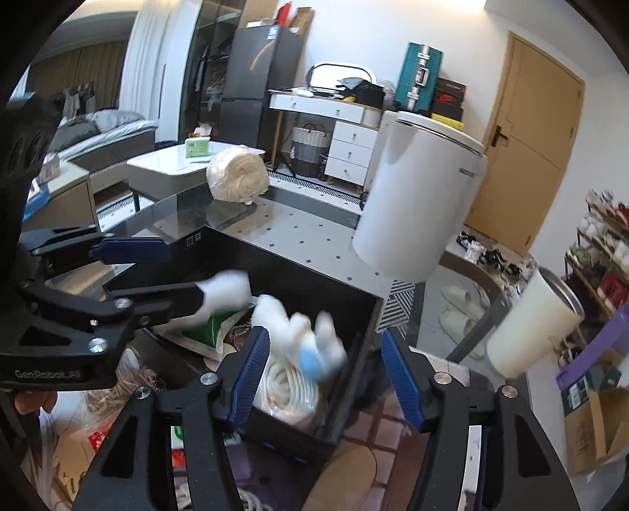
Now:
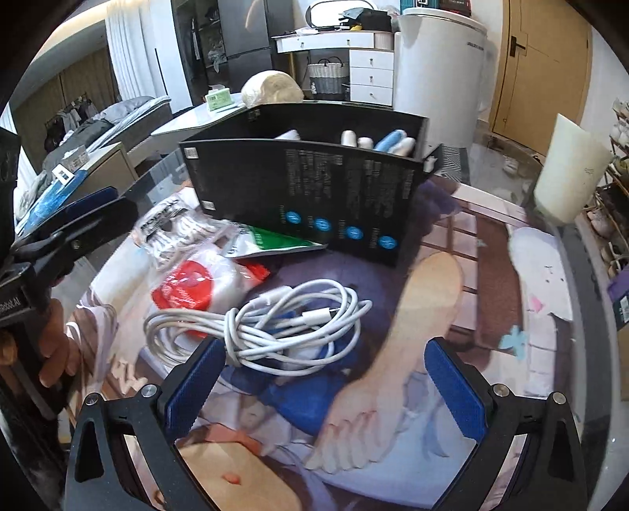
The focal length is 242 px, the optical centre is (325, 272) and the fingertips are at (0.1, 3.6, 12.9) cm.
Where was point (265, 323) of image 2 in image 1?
out of view
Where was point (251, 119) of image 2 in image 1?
[189, 246]
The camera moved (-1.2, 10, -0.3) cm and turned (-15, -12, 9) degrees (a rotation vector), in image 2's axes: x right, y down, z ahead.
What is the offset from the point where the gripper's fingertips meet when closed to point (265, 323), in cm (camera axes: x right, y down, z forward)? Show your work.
Same point in image 1: out of view, so can't triangulate
Estimated depth ≈ 12.2 cm
Right of the camera = (x - centre x) · depth / focal length = (265 - 325) · 12.2 / 242 = -3.0 cm
Down from the camera = (y - centre y) · depth / focal length = (323 - 272) · 12.2 / 242 = 2.6 cm
From the fingertips = (right, down, depth) - fingertips = (-3.0, 2.6, 12.2) - (0.1, 3.6, 12.9) = (-3.1, -1.0, -0.7) cm
Would the fingertips close on that exact spot? maybe
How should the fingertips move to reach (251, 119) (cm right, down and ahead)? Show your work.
Same point in image 1: (189, 246)
Lens distortion: too large to triangulate
Estimated depth ≈ 20.6 cm
Right of the camera ≈ -7.6 cm
Down from the camera ≈ -15.9 cm
From the fingertips = (right, down, depth) - fingertips = (-7.6, -15.9, 20.6) - (0.1, 3.6, 12.9) = (-7.7, -19.5, 7.7) cm
Would the fingertips close on that exact spot? no
